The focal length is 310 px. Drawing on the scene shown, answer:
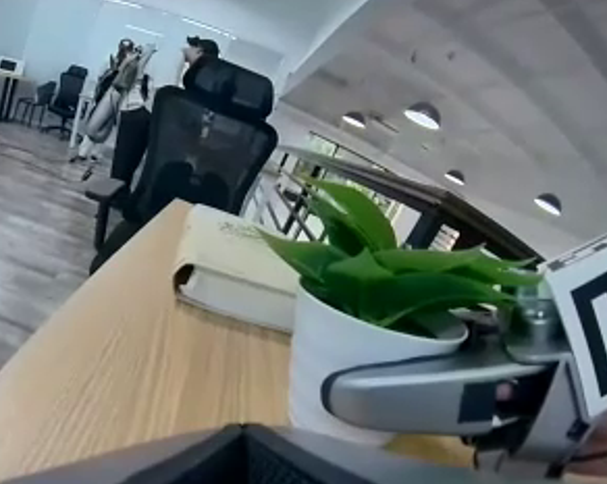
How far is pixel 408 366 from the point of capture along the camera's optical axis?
5.64 inches

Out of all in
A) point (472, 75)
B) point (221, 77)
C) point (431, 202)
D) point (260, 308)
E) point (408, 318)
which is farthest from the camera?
point (472, 75)

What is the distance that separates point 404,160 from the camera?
8157 mm

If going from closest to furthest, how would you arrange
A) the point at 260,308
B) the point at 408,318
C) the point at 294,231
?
the point at 408,318 → the point at 260,308 → the point at 294,231

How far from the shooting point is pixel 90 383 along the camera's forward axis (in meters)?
0.14

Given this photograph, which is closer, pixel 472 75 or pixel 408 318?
pixel 408 318

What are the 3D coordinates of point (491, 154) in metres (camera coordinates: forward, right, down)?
(6.164, 3.881, -1.799)

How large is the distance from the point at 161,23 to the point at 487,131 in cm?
590.2

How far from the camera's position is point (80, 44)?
360.9cm

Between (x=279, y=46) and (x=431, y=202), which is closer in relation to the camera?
(x=431, y=202)

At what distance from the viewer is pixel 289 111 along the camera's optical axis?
707.5 centimetres

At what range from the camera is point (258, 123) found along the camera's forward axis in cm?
123.5

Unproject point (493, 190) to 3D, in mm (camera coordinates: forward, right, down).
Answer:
(7019, 4421, -1232)

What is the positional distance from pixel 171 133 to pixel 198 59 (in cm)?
30.7

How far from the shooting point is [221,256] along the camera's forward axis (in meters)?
0.31

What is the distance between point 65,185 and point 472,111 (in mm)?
6244

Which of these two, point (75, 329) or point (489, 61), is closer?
point (75, 329)

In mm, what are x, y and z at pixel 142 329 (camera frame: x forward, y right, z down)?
(212, -122, 67)

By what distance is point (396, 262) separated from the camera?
16.6cm

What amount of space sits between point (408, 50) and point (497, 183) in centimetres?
381.2

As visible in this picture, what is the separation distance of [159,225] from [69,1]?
5.69 metres

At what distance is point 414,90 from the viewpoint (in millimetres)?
5560

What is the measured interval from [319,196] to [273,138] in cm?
117.6
